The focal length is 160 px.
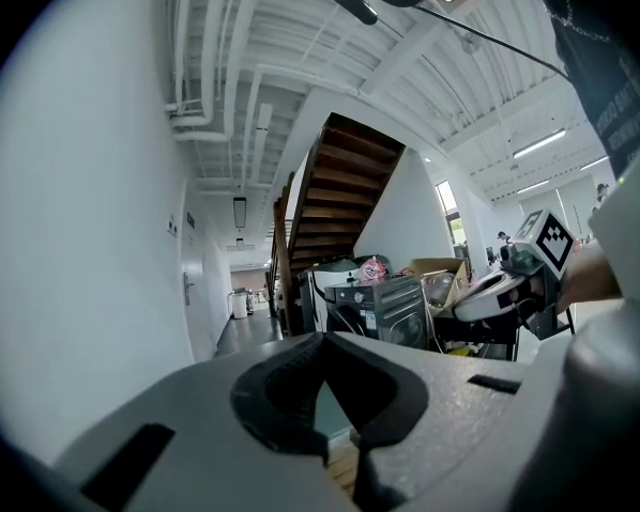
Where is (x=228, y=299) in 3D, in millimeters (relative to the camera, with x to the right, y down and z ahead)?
(-2788, 1343, 4489)

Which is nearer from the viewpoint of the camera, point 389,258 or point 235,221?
point 389,258

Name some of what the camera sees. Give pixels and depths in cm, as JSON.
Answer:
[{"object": "grey machine", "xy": [389, 309], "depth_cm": 89.0}, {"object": "staircase", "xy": [345, 190], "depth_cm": 223.1}, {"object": "small round knob", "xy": [359, 297], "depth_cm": 95.6}]

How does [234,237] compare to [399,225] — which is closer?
[399,225]

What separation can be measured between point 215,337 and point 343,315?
92.82 inches

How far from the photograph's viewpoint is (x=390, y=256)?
2.398 meters

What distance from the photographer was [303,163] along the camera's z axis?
200.1 centimetres

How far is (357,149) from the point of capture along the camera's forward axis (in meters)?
1.793

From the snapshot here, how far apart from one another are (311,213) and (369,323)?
1.705 metres

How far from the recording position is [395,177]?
214.8 centimetres

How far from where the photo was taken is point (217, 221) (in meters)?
3.347

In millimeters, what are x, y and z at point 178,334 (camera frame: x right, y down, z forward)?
(-1150, 636, 995)

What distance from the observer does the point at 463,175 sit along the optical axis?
6.195ft

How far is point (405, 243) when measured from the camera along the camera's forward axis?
2.167m

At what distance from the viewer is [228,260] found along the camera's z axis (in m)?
4.461

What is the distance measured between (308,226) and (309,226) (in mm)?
19

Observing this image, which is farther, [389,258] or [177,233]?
[389,258]

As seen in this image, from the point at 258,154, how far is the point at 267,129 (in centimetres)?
36.1
